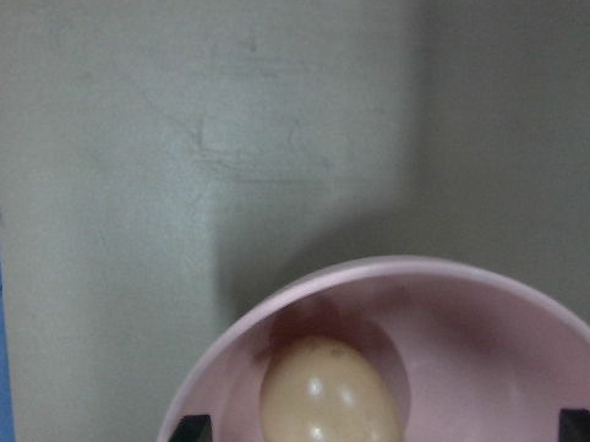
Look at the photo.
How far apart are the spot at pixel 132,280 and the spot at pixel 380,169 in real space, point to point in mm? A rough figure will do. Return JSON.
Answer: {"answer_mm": 93}
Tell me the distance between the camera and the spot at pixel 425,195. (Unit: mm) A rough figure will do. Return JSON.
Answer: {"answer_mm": 188}
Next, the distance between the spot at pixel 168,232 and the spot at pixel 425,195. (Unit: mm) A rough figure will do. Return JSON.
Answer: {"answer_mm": 88}
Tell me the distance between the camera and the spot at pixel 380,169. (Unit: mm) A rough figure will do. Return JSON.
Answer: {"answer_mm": 187}
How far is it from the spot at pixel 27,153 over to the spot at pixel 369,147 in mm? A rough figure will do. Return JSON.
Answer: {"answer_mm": 112}
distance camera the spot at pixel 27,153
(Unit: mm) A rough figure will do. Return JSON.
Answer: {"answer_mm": 192}
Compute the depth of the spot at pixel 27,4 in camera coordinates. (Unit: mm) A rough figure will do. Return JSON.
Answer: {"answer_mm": 181}
